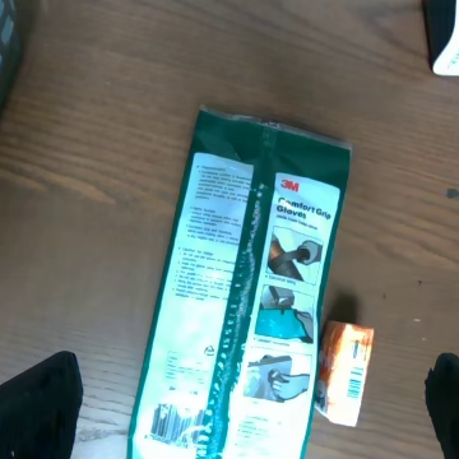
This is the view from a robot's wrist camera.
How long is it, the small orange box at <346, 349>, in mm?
74 mm
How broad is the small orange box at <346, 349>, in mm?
35 mm
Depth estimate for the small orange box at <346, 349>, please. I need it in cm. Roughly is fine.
32 cm
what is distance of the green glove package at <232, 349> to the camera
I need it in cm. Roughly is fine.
31 cm
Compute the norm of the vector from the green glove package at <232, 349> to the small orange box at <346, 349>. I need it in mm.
88 mm
